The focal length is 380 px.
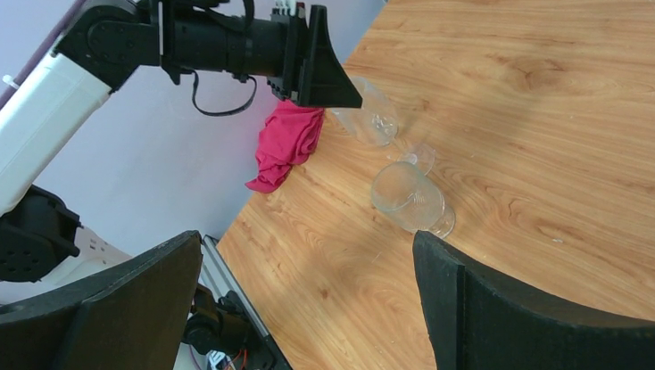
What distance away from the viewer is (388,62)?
765 millimetres

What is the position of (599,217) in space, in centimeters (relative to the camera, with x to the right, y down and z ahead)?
(28.9, 3.4, 40.9)

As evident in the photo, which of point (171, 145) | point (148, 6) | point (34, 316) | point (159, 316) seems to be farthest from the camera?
point (171, 145)

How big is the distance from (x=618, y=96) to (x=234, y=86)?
2.164 ft

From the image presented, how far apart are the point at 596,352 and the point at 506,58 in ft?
2.04

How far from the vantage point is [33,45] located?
611 mm

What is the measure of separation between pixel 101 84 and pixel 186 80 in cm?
44.0

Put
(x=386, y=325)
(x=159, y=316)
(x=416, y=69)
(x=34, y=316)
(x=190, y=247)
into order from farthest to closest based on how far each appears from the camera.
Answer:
1. (x=416, y=69)
2. (x=386, y=325)
3. (x=190, y=247)
4. (x=159, y=316)
5. (x=34, y=316)

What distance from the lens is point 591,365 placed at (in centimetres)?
5.2

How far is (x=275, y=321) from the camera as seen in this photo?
0.64 metres

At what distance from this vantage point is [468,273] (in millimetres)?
97

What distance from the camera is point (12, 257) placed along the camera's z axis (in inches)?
15.04

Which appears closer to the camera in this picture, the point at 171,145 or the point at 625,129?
the point at 625,129

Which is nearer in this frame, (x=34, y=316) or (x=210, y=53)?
(x=34, y=316)

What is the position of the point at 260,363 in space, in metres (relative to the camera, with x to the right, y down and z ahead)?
(-0.108, 0.286, 0.606)

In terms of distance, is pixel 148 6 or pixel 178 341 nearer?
pixel 178 341

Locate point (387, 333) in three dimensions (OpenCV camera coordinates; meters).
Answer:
(0.079, 0.195, 0.502)

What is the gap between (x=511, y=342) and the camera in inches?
2.85

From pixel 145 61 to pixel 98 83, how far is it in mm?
48

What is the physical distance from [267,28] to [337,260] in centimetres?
37.3

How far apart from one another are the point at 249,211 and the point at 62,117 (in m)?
0.51

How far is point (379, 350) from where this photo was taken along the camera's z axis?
0.50 meters

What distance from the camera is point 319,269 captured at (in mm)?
628
